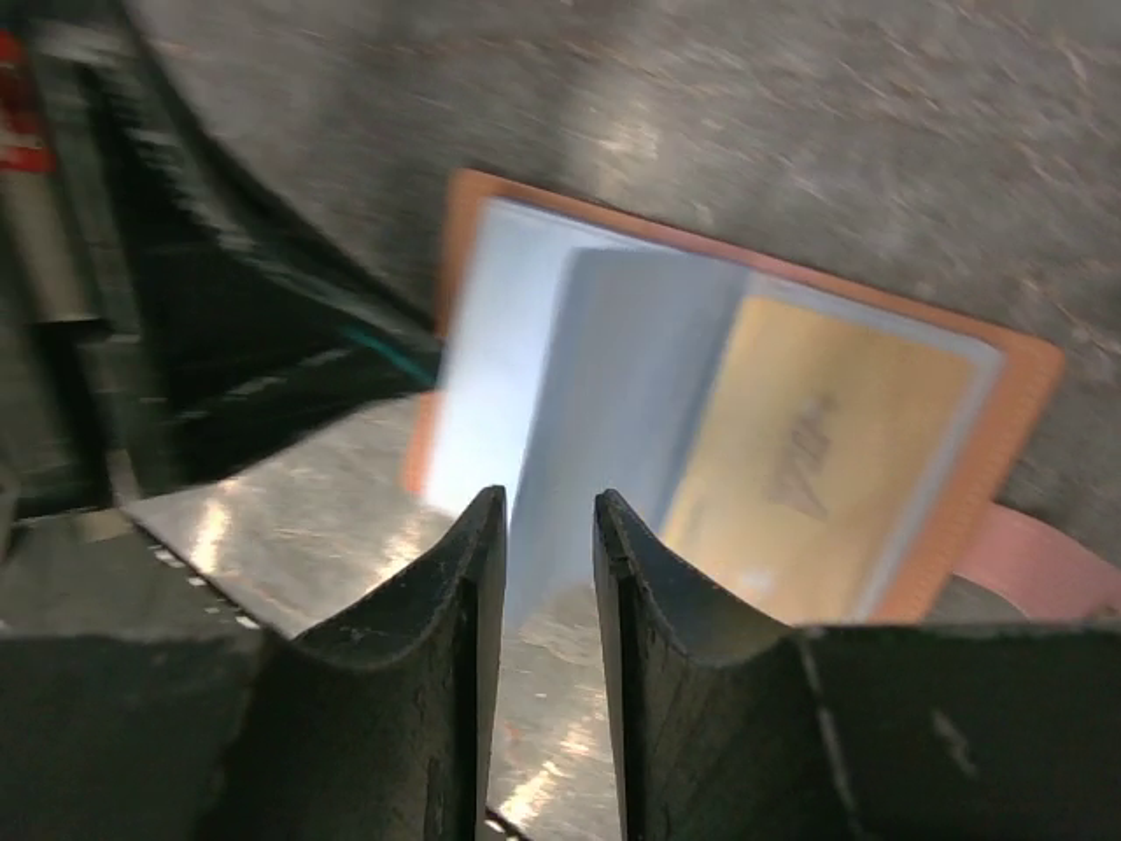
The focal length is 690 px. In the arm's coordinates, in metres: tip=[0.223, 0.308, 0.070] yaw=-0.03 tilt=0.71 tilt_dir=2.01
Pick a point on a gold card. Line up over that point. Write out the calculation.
Gold card: at (824, 456)
Where the gripper would land: (613, 439)
Error right in the picture: about 0.057 m
Error up in the picture: about 0.001 m
Picture right, in the arm's axes = (cos(yaw), sin(yaw)) = (cos(-0.03), sin(-0.03)) = (1.000, -0.030)
Picture up, in the arm's axes = (-sin(yaw), cos(yaw)) = (0.030, 1.000)
Move = error right * picture right + error up * picture up = 0.057 * (1.000, -0.030) + 0.001 * (0.030, 1.000) = (0.057, -0.001) m
Goal = tip + move = (0.223, 0.308) + (0.057, -0.001) = (0.280, 0.307) m
Length of the move = sqrt(0.057^2 + (-0.001)^2) = 0.057 m
Lined up to begin with (within 0.02 m)? 0.057 >= 0.02, so no
